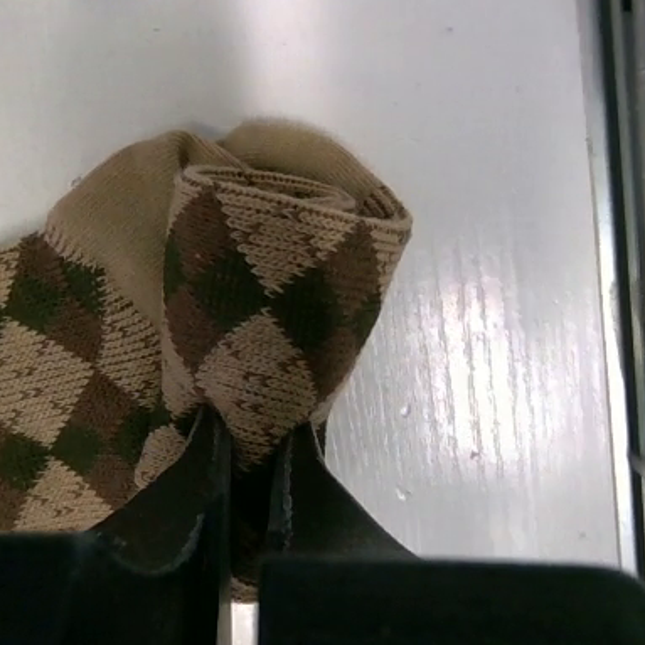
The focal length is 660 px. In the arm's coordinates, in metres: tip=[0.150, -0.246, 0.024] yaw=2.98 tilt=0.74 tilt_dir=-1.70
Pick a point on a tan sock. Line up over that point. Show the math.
Tan sock: pixel (265, 275)
Spot straight below the gripper: (273, 406)
Gap right in the image: about 0.001 m
Gap up in the image: about 0.035 m
Image right, in the arm's axes = (cos(yaw), sin(yaw)) = (cos(2.98), sin(2.98)) = (-0.987, 0.161)
Image up, in the arm's axes = (-sin(yaw), cos(yaw)) = (-0.161, -0.987)
Move = gap right * image right + gap up * image up = 0.001 * (-0.987, 0.161) + 0.035 * (-0.161, -0.987) = (-0.007, -0.034) m
Target = tip + move = (0.150, -0.246) + (-0.007, -0.034) = (0.143, -0.280) m
Distance to move = sqrt((-0.007)^2 + (-0.034)^2) = 0.035 m
Lined up before moving (within 0.02 m)? 0.035 >= 0.02, so no
